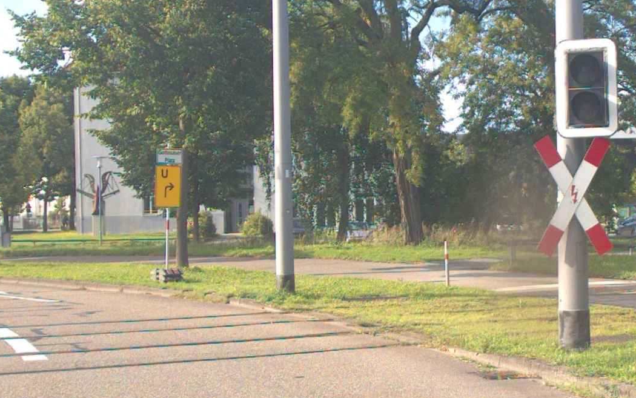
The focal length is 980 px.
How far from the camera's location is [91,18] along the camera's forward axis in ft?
75.5

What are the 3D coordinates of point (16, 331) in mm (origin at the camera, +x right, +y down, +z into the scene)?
(-4173, 1765, 14136)

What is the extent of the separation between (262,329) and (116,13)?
1110 cm

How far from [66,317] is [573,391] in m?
9.90

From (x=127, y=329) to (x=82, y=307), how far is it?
4231 mm

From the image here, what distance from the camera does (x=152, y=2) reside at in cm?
2318

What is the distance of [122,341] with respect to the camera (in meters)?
12.8

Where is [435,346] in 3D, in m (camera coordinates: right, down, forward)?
(1.39, 1.65, 11.43)

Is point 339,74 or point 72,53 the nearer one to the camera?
point 72,53

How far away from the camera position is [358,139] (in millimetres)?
41113

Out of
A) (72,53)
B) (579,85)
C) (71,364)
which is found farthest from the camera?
(579,85)

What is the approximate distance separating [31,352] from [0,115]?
2093 centimetres

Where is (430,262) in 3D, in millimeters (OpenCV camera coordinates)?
(3209, 1731, 27696)

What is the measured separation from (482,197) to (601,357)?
1255 inches

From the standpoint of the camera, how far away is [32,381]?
9595 millimetres

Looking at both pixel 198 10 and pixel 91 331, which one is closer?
pixel 91 331

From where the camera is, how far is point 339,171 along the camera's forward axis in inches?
1581

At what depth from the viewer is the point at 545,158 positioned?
34.1 feet

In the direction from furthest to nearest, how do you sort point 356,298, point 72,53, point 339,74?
point 339,74 > point 72,53 > point 356,298

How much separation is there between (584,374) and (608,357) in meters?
0.99

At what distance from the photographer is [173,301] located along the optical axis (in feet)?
62.1

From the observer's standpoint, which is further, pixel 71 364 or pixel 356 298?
pixel 356 298

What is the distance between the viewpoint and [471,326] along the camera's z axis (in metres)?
13.1
